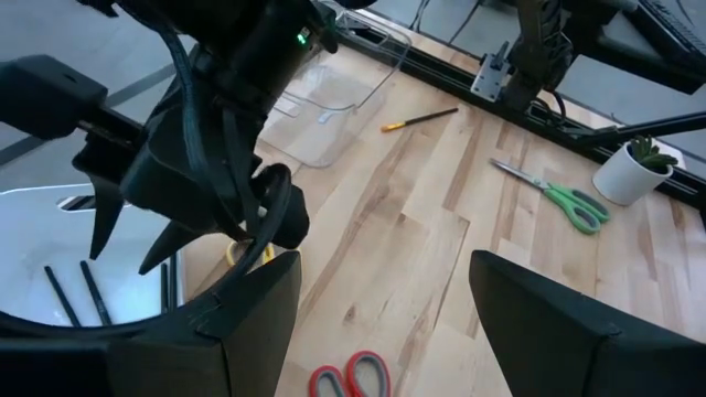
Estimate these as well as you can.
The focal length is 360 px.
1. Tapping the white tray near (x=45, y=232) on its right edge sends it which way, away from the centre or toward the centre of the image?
away from the centre
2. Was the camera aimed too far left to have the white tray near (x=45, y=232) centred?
no
